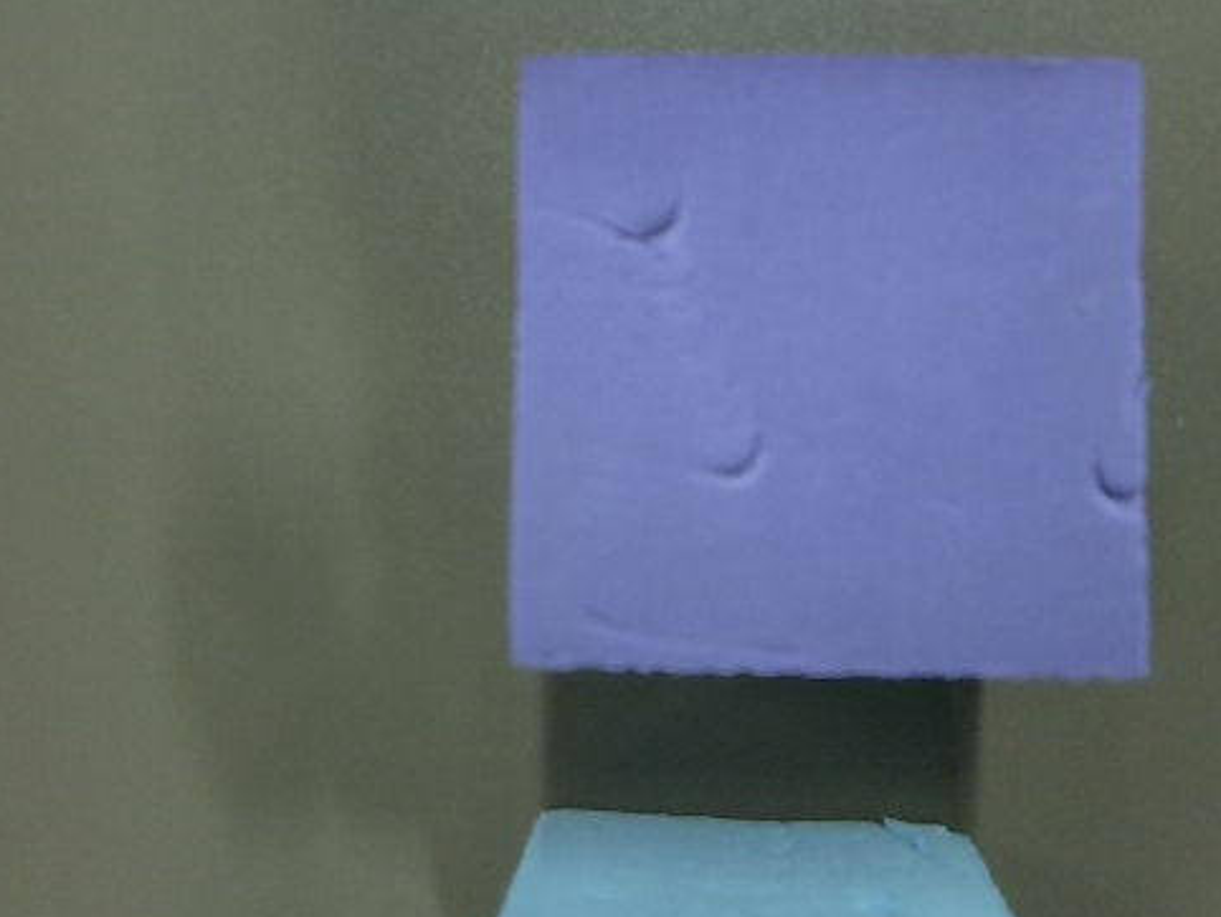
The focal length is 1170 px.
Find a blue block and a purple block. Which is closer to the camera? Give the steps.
Blue block: pixel (621, 898), depth ~ 14.2 cm
Purple block: pixel (829, 421), depth ~ 11.3 cm
Depths: 11.3 < 14.2
Closer: purple block
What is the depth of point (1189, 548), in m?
0.171
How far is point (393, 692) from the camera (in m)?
0.174
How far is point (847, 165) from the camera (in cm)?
11.4
